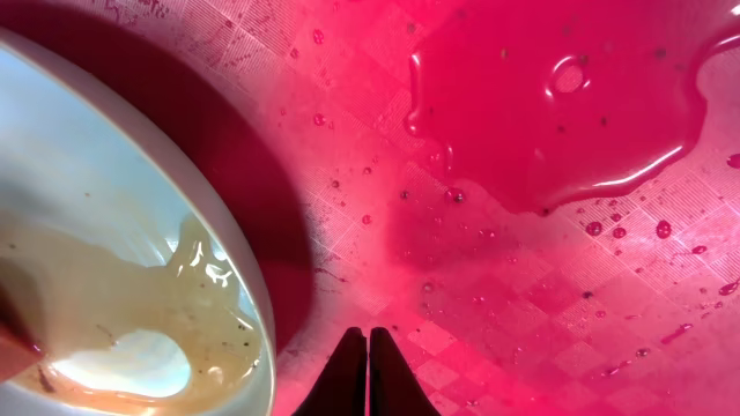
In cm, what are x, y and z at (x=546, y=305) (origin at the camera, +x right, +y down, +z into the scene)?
(5.2, 2.9, 10.9)

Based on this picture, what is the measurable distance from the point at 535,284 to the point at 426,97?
62mm

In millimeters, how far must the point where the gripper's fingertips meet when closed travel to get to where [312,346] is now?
45

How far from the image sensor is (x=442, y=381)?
131mm

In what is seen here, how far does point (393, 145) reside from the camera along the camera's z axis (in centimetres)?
9.3

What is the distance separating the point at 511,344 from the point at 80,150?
14.0cm

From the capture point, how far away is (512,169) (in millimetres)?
91

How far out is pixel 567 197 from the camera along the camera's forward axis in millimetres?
92

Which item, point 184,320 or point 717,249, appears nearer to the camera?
point 717,249

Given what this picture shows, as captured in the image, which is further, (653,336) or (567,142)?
(653,336)

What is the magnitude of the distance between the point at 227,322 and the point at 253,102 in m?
0.076

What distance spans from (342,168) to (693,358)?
0.116 meters

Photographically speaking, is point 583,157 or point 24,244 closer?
point 583,157

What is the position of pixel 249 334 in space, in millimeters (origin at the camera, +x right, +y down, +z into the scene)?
(-40, 44, 127)

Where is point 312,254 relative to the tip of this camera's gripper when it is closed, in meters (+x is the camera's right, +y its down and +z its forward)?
(-0.016, -0.020, 0.018)

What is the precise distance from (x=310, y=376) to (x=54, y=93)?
0.119m

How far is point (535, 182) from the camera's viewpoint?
92 mm

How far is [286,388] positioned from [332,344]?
3.5 cm

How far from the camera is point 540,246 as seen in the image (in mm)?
100

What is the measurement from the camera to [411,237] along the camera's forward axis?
0.343ft

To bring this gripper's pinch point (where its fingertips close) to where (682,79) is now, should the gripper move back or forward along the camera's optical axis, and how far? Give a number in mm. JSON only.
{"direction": "back", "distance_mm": 18}

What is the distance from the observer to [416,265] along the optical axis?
0.109 meters

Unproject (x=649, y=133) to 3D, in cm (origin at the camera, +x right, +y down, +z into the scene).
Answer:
(6.3, -1.6, 8.2)

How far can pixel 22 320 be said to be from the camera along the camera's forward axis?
14.5cm

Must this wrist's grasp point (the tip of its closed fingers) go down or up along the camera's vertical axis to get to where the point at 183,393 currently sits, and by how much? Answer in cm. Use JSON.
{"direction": "down", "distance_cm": 4.1}

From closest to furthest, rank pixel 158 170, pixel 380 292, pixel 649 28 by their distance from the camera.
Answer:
pixel 649 28
pixel 158 170
pixel 380 292

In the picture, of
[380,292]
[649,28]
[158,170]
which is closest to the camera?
[649,28]
